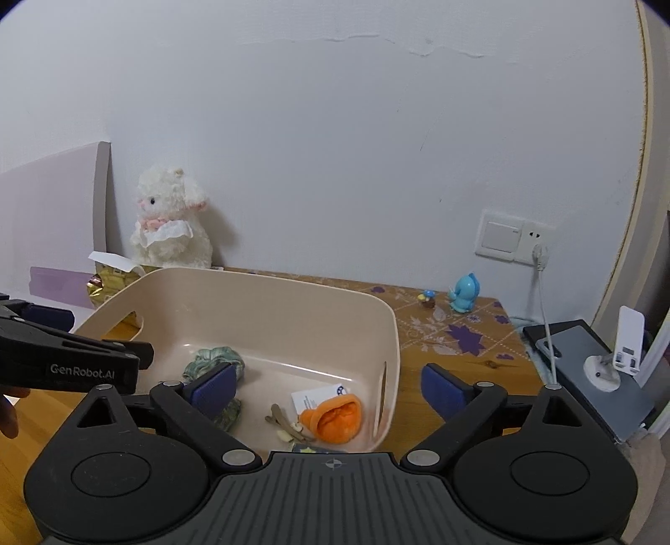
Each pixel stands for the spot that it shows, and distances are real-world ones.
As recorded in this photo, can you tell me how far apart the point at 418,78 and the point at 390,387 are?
0.479 meters

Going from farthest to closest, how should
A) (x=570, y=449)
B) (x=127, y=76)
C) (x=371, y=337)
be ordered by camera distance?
(x=127, y=76) → (x=371, y=337) → (x=570, y=449)

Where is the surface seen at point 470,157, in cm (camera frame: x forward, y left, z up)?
(47.5, -23.7, 23.9)

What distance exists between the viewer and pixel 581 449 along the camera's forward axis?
48 millimetres

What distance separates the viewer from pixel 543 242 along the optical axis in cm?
52.6

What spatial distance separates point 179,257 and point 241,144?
0.229 m

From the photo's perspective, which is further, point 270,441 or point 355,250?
point 355,250

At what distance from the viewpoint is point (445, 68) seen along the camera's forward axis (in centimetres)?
40.2

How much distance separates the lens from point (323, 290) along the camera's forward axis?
0.336 metres

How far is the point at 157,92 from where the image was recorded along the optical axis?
44.8 centimetres

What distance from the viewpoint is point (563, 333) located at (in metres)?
0.541

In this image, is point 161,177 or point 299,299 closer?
point 299,299

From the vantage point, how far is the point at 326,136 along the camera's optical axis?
19.14 inches

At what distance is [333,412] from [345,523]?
0.872 ft

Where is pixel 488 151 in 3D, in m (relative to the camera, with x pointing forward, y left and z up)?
(0.464, -0.269, 0.251)

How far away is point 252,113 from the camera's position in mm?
472

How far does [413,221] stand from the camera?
1.793 feet

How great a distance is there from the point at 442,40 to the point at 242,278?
0.500 m

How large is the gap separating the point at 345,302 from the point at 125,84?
0.645 meters

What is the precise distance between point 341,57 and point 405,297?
17.60 inches

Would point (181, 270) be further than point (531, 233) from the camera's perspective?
No

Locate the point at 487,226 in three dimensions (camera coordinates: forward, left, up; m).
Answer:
(0.529, -0.285, 0.128)

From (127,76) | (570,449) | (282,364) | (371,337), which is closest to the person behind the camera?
(570,449)
